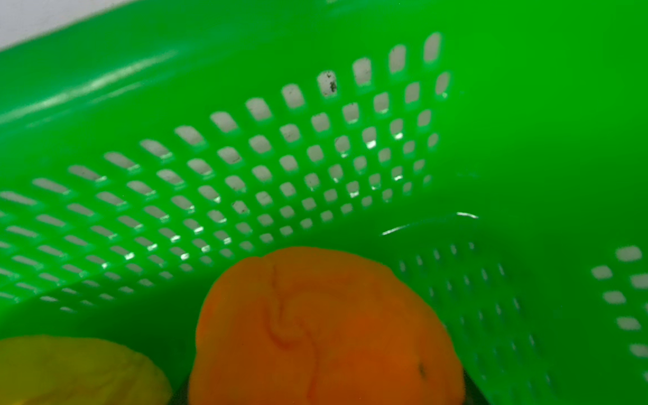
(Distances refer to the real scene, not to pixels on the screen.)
Input: Based on this photo, what's the distance between pixel 68,279 and pixel 236,40? Use a full sentence.
Output: distance from pixel 68,279 to pixel 236,40 is roughly 9.3 centimetres
Input: Which object has the greater depth, pixel 76,357 or pixel 178,129? Use a full sentence.
Output: Of pixel 76,357 and pixel 178,129, the more remote from the camera is pixel 76,357.
Input: How much more distant than pixel 165,144 is pixel 426,141? Use a full sentence.
Output: The front-to-back separation from pixel 165,144 back to pixel 426,141 is 2.8 centimetres.
Input: how far away is pixel 327,83 from the camera in this shot
Use a full sentence.
Output: Along the camera's viewing axis, pixel 327,83 is 7.2 centimetres out.
